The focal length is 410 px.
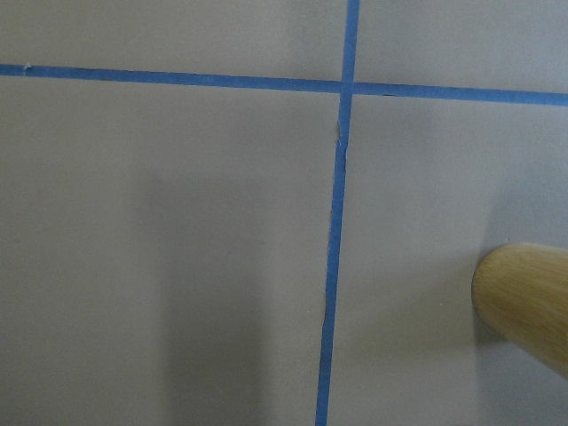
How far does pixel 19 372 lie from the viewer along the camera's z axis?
1.230 ft

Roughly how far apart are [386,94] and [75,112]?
0.891 feet

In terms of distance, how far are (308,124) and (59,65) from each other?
0.742ft

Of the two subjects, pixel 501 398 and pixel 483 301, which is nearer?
pixel 483 301

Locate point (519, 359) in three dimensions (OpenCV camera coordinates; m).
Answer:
(0.200, 0.127, 0.349)

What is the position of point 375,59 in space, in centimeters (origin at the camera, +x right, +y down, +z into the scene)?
(7.7, -12.9, 34.7)

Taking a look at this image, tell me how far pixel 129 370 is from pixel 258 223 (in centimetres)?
17.8

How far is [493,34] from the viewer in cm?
34.1

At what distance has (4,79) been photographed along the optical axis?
36.5 cm

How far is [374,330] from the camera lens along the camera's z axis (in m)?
0.35

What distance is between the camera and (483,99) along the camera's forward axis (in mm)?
343

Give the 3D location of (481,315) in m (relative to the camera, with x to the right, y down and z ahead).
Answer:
(0.163, 0.086, 0.341)

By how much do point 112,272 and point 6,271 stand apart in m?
0.10

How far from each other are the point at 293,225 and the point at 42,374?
0.27 meters

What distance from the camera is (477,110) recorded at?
1.128 feet

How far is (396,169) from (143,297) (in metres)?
0.25

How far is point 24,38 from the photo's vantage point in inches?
14.30

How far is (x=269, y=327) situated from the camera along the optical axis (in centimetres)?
36.1

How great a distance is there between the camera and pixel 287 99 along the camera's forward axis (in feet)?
1.16
